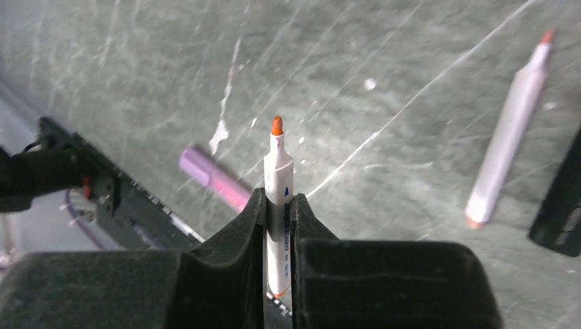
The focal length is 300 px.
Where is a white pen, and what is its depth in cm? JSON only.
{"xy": [507, 144], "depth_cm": 16.2}
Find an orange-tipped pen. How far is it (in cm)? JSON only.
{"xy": [278, 164], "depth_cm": 12.3}
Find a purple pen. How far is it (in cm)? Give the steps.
Pixel: (212, 178)
Opposite edges: (207, 187), (221, 170)
Span in the image = √((221 − 207)² + (187 − 170)²) = 22 px
Real span ≈ 2.1 cm
Depth = focal length × real span / span in the image = 300 × 2.1 / 22 = 28.6 cm
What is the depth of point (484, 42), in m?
0.163
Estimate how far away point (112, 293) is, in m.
0.031
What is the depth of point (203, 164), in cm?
28.8
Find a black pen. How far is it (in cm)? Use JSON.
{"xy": [558, 205], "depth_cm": 15.5}
